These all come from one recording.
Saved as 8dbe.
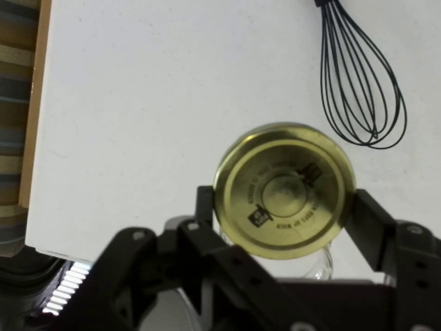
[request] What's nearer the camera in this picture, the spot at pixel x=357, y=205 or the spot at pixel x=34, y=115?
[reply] The spot at pixel x=357, y=205.
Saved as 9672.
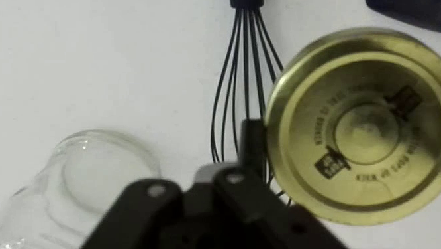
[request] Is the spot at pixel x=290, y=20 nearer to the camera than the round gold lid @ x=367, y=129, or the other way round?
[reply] The round gold lid @ x=367, y=129.
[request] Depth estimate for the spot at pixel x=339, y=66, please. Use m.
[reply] ~0.151 m.
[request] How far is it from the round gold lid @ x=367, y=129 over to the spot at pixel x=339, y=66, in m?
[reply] ~0.023 m.
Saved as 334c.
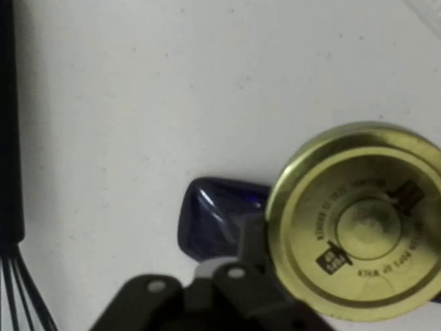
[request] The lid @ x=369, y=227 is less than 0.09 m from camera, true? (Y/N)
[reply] N.
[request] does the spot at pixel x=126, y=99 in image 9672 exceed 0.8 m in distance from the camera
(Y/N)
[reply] N.
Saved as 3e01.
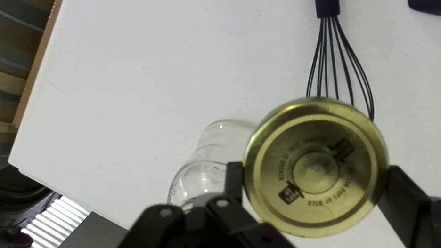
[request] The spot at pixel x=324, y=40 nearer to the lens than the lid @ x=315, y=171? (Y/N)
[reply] N.
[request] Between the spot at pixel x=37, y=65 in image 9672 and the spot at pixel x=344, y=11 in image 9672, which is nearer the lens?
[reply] The spot at pixel x=344, y=11 in image 9672.
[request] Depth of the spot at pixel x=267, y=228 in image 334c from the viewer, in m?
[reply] ~0.158 m.
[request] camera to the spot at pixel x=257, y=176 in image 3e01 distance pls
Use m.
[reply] ~0.155 m.
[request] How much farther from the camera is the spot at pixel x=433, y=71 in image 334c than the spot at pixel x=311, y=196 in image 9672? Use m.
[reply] 0.034 m.
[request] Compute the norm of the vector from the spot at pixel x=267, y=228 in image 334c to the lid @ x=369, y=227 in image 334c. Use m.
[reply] ~0.034 m.
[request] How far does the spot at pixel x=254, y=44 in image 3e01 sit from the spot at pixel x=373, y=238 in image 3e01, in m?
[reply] ~0.277 m.
